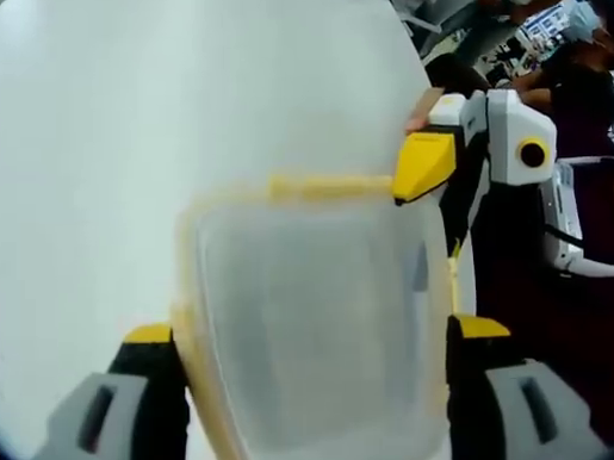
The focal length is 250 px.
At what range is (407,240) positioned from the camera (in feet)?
0.684

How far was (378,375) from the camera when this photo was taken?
182mm

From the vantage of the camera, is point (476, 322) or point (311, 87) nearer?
point (476, 322)

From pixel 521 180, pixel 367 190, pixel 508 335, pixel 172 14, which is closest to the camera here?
pixel 508 335

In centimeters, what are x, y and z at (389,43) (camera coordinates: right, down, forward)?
(10.9, -24.4, 25.1)

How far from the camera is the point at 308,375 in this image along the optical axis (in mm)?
165

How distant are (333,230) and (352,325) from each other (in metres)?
0.075

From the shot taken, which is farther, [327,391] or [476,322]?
[327,391]

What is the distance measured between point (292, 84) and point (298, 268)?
6.11 inches

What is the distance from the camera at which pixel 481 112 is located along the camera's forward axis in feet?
0.427

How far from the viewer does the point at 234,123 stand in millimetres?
172

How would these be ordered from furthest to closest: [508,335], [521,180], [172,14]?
[172,14]
[521,180]
[508,335]

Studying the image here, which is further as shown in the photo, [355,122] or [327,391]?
[355,122]

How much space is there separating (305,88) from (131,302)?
0.219 metres

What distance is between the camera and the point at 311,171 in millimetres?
188

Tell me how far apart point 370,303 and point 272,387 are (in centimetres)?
9.9

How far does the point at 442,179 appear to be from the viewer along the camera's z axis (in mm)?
105

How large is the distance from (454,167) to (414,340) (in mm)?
161

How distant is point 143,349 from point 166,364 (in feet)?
0.041

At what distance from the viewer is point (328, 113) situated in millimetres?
200

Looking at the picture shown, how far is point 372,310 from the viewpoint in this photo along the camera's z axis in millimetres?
188

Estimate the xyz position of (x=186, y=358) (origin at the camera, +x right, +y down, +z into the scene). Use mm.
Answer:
(-46, 50, 79)

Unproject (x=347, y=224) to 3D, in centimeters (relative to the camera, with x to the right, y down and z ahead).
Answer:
(3.1, -0.4, 19.1)
